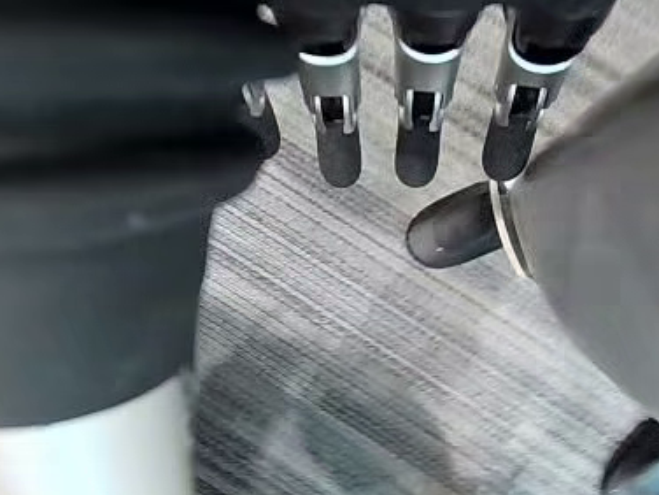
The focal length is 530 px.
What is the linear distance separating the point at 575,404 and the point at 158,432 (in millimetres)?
549

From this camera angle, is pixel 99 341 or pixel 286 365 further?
pixel 286 365

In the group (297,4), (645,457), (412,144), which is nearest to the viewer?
(297,4)

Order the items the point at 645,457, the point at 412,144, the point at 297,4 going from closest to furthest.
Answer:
the point at 297,4 → the point at 412,144 → the point at 645,457

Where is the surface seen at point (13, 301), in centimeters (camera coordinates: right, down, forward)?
(-4.1, 0.7, 7.3)

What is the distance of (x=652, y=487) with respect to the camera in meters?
0.510

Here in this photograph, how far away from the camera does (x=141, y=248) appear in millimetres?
78

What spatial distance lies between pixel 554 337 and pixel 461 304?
10.7 cm

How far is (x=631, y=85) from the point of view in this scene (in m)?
0.132

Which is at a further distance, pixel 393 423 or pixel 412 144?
pixel 393 423

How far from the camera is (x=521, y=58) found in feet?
0.378

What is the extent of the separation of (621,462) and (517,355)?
16.5 centimetres

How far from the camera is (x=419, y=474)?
0.556 m

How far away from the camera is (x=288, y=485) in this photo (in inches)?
22.55

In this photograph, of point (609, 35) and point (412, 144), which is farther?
point (609, 35)

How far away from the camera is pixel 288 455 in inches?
22.53

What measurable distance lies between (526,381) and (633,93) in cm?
47.9

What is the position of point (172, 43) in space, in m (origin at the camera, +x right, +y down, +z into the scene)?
(-0.015, -0.019, 0.054)

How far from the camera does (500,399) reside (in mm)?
550

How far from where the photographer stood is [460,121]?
21.84 inches

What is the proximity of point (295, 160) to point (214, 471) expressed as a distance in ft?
1.148

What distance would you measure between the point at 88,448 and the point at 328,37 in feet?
0.307

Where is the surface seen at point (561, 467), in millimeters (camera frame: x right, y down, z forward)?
(255, 242, 542)
